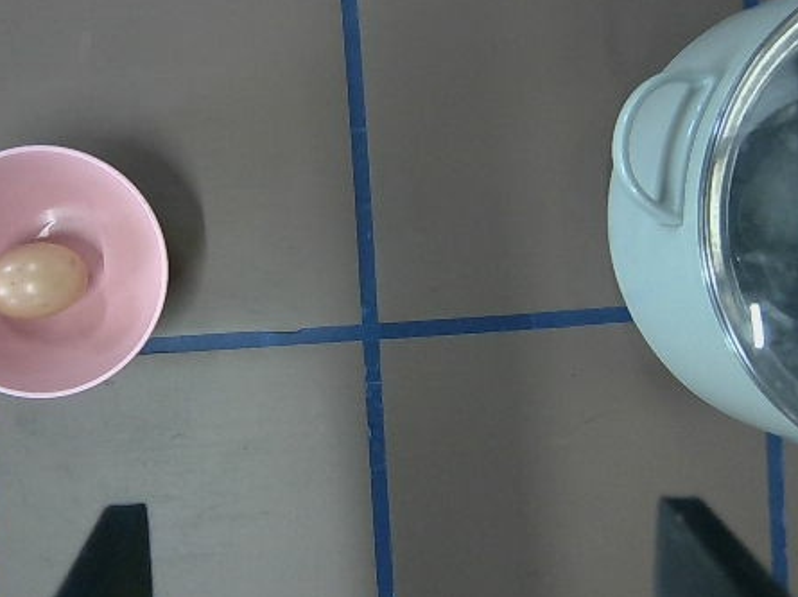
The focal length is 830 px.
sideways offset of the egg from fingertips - 17.9 cm left.
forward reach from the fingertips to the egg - 30.8 cm.
